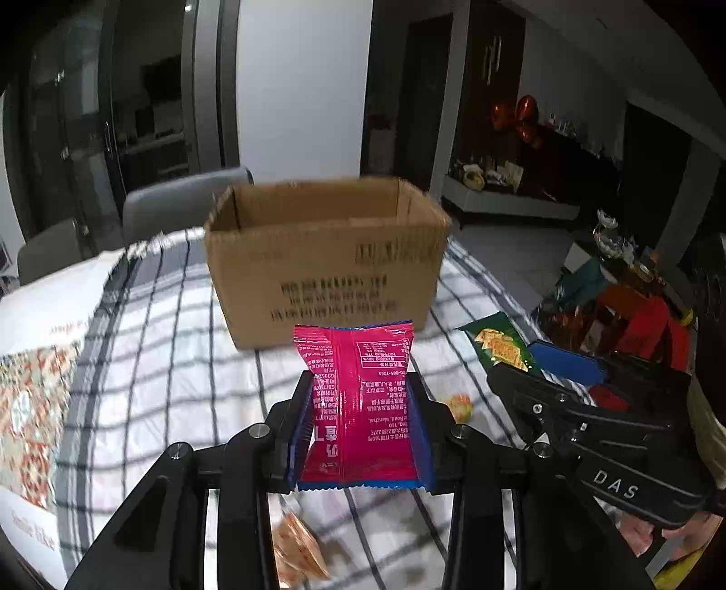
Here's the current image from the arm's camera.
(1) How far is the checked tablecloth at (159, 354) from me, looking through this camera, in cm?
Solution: approximately 29.0cm
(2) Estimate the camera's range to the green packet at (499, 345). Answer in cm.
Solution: approximately 15.0cm
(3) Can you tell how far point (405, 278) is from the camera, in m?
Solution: approximately 0.278m
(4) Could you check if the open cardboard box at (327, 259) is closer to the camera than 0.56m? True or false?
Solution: true
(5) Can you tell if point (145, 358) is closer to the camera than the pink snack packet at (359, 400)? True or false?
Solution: false
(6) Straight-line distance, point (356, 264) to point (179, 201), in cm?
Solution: approximately 55.1cm
